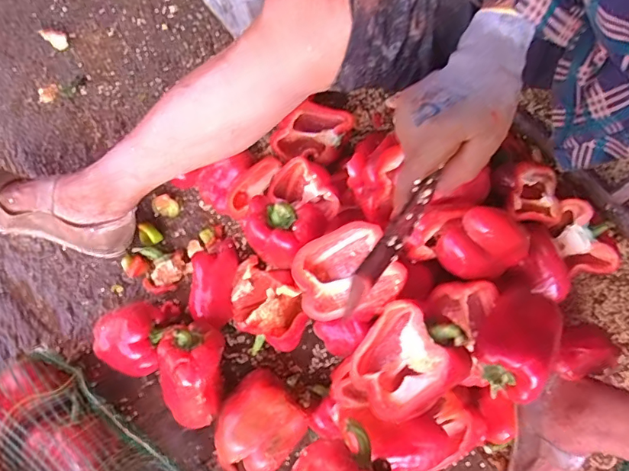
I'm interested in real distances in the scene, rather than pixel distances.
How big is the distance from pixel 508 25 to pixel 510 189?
24.1cm

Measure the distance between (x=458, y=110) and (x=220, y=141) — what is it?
277 mm

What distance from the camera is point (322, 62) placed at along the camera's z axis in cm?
45.6

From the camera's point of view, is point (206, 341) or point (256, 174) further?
point (256, 174)

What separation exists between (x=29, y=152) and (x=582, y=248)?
2.534 ft

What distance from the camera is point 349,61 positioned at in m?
0.445

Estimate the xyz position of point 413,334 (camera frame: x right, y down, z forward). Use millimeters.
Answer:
(97, 97, 478)

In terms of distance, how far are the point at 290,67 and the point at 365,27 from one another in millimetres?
83

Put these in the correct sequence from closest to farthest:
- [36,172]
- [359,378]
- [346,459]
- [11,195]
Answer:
[346,459] → [359,378] → [11,195] → [36,172]

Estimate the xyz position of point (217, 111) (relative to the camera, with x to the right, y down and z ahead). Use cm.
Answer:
(-10.3, -13.1, 51.8)

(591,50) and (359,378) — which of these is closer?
(591,50)

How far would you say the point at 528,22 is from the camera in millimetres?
372

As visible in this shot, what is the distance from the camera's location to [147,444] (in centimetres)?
56.1

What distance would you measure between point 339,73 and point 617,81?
0.803 ft

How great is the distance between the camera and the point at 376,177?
21.34 inches

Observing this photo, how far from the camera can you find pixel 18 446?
533mm

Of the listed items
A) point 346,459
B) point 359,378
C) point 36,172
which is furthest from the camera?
point 36,172

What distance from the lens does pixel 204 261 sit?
2.050 ft

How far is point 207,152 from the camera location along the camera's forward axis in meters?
0.559

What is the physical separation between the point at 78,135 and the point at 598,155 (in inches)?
26.73

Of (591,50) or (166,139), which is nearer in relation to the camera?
(591,50)

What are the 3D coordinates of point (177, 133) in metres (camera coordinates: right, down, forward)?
(-0.153, -0.114, 0.547)

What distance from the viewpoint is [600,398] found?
53.5cm
